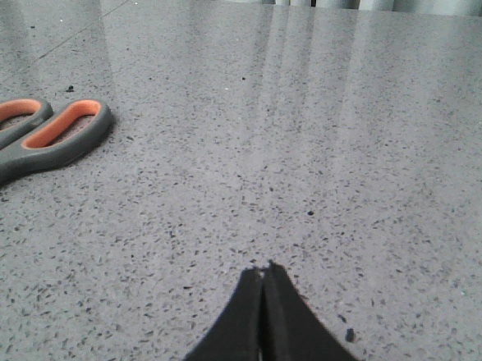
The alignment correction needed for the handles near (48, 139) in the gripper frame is 130 mm to the left and 12 mm up.
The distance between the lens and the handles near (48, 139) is 246 mm.
